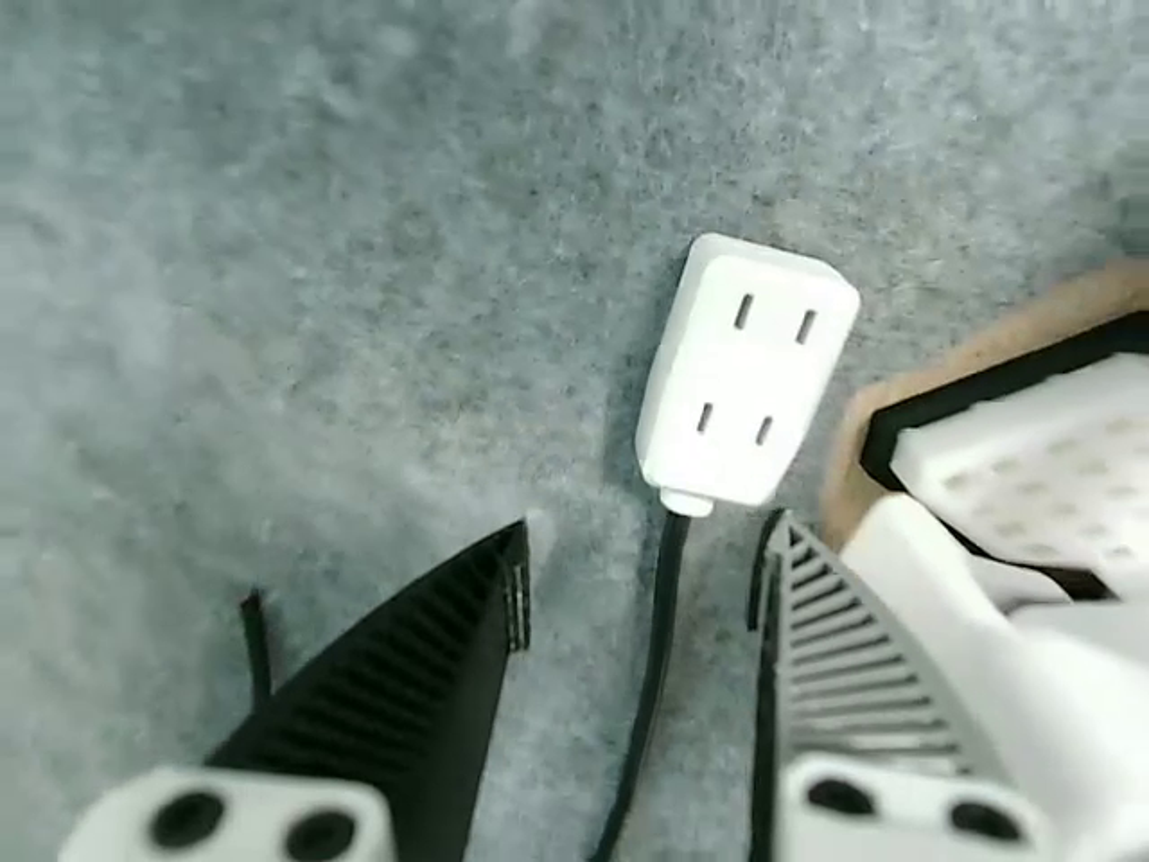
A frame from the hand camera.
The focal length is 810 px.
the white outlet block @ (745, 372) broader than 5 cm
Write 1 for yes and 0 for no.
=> 0
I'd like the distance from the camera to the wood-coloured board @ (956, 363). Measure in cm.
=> 16.9 cm
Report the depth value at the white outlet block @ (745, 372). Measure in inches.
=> 6.0 in
